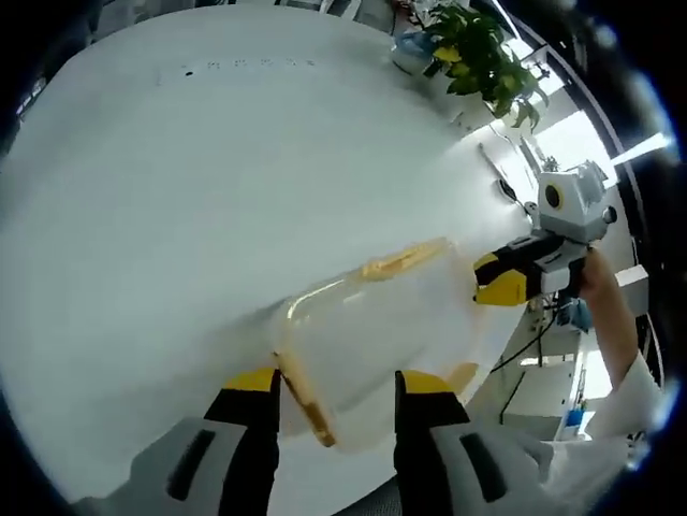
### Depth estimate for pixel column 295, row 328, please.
7.1 inches.

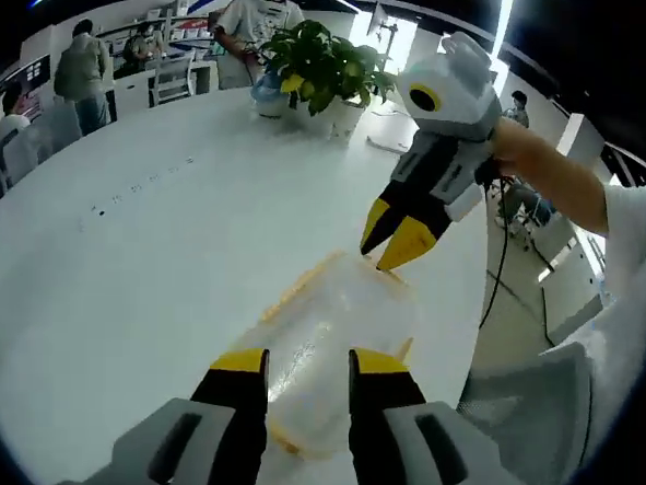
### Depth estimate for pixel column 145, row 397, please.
5.4 inches.

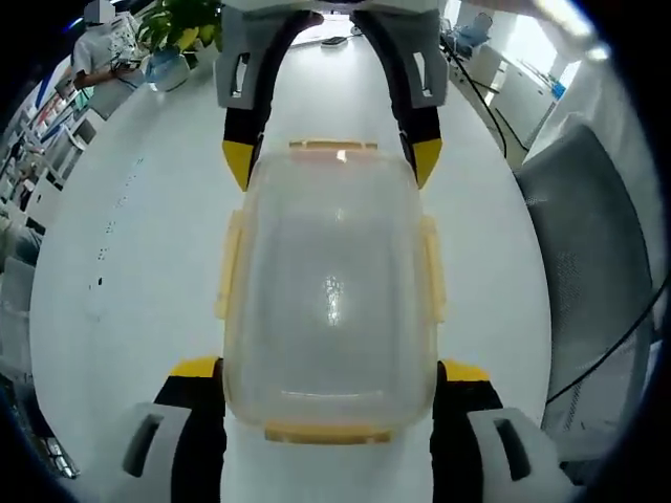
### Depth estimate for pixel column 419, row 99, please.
3.6 inches.

